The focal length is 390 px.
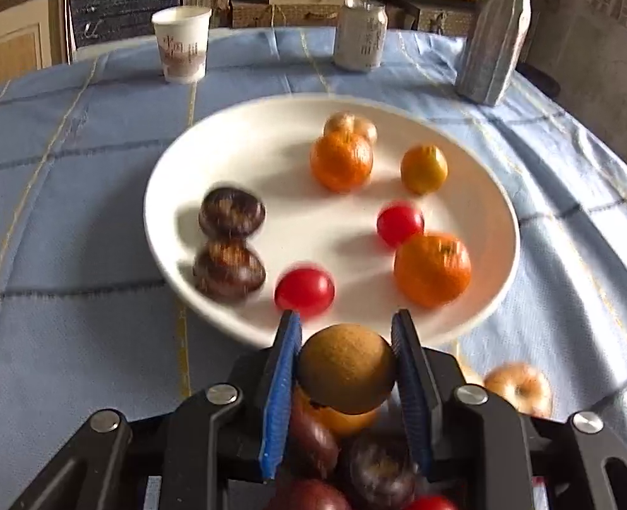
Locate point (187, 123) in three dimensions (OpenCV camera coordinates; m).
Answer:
(-0.128, -0.128, 0.358)

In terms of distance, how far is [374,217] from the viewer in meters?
0.278

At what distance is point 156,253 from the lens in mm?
200

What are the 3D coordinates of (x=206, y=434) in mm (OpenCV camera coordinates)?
(-22, 36, 69)

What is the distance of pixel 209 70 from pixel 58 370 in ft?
1.310

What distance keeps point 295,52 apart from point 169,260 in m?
0.413

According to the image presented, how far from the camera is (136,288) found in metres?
0.230

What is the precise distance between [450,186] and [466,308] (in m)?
0.127

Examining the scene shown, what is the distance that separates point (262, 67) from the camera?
1.502 ft

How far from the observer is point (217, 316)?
18.0cm

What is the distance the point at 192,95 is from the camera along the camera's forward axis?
40.0cm

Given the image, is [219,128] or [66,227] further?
[219,128]

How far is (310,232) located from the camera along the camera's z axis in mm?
264

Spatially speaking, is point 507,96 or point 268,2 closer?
point 507,96

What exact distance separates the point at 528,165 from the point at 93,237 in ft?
1.349

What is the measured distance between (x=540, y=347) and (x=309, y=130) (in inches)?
10.21

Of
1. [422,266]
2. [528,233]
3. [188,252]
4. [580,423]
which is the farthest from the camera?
[528,233]

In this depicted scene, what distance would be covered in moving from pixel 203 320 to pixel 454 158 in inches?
9.19

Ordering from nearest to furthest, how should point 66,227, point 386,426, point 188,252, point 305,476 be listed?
point 305,476
point 386,426
point 188,252
point 66,227

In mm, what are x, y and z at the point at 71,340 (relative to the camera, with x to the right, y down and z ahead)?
(-149, 54, 201)

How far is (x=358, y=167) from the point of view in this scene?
0.886ft

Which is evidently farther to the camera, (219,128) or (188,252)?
(219,128)

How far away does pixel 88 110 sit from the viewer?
0.371m
